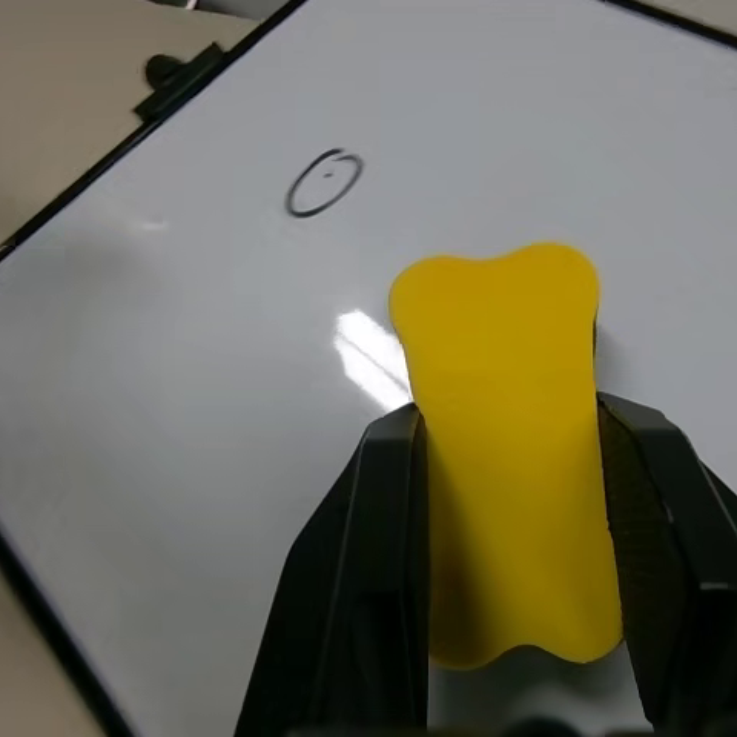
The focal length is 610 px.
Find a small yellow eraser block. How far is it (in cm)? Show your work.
Pixel: (496, 330)
Endpoints: (491, 260), (518, 643)
Size in pixels = √((518 − 491)² + (643 − 260)²) = 384 px
True size ≈ 6.1 cm
Depth = focal length × true size / size in pixels = 610 × 6.1 / 384 = 9.7 cm
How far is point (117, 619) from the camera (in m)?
0.114
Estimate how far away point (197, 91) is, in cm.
17.3
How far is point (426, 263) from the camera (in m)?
0.108
